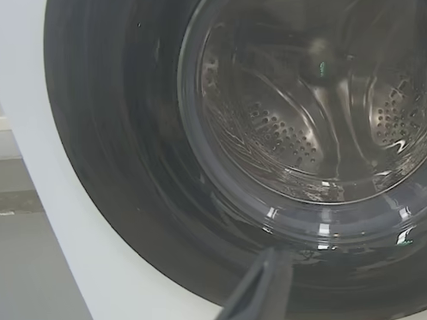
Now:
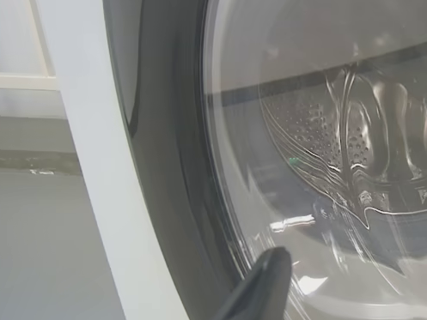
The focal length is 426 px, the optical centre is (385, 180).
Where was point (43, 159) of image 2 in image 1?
[2, 200]
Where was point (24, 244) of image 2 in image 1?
out of view
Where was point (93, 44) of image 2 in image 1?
[32, 79]
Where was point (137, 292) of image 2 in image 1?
[106, 307]
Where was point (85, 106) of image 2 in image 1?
[33, 138]
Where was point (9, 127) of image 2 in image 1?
out of view
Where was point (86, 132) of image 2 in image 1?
[36, 161]
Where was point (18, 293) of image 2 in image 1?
out of view
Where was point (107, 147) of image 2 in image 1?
[59, 173]
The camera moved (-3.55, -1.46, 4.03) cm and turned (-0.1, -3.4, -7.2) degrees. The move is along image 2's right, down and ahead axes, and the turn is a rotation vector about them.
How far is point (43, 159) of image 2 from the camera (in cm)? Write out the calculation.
In image 1: (2, 200)
Lens distortion: too large to triangulate
Depth by eye ≈ 113.0 cm
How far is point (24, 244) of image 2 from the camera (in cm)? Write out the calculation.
In image 1: out of view, so can't triangulate
Depth by eye ≈ 86.2 cm
